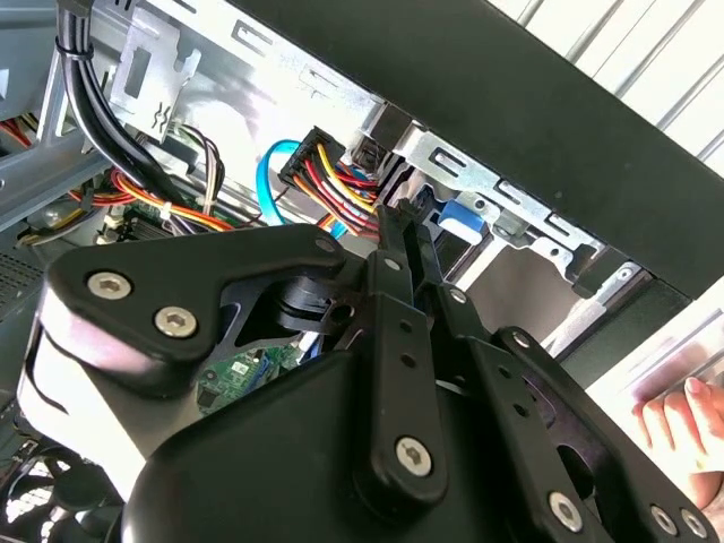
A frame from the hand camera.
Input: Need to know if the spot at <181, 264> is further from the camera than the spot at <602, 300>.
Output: no
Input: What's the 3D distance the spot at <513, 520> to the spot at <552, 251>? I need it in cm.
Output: 12.2cm
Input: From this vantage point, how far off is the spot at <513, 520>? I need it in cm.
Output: 6.6cm
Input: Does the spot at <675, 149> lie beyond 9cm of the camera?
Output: yes
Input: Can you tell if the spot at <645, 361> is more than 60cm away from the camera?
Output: no
